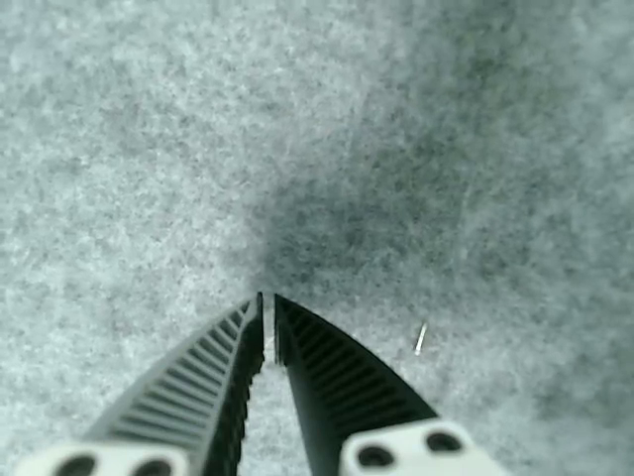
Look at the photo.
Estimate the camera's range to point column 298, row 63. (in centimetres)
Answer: Approximately 10.1 centimetres
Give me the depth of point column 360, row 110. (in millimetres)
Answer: Approximately 104 millimetres
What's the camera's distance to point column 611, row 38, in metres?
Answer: Approximately 0.098 metres
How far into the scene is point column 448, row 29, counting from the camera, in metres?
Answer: Approximately 0.099 metres
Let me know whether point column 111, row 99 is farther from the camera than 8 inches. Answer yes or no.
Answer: No
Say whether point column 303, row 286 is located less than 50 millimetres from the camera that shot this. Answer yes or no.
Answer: No
